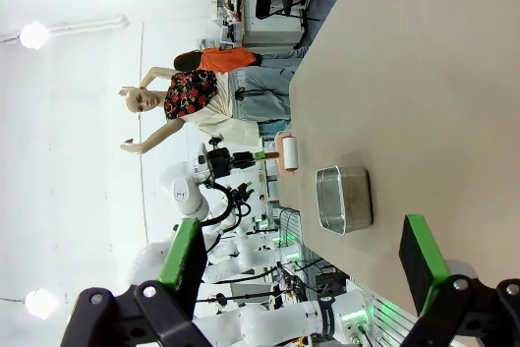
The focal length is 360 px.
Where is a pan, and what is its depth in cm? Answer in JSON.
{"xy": [344, 198], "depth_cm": 59.3}
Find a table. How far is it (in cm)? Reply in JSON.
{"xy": [465, 37], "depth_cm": 34.8}
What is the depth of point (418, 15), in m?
0.431
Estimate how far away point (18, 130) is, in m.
3.920
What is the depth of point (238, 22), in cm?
443.1
